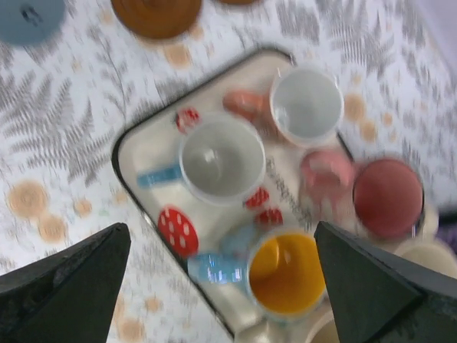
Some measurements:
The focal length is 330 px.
Looking at the image, is the brown coaster at (159, 19) situated on the gripper's left or right?
left
Tell me which way, left or right, the TCP should go for the grey-blue coaster at (25, 21).
left
How far must I translate sideways so my jaws align with the tray at (145, 149) in centimeters? Count right as positive.
-9.1
how far in front of the tool tip is the grey-blue coaster at (25, 21), along the approach
Measure in centimeters.
29.1
Is the gripper going to be short of the tray at (145, 149) even after moving 10 cm in the direction it points?
yes
